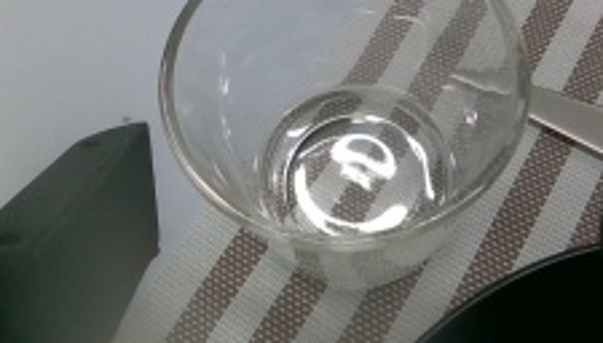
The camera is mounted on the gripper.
The depth of the spot at pixel (178, 341) is 0.187 m.
Of the spot at pixel (76, 288) and the spot at pixel (526, 9), the more remote from the camera is the spot at pixel (526, 9).
The spot at pixel (218, 237) is at a depth of 0.196 m.
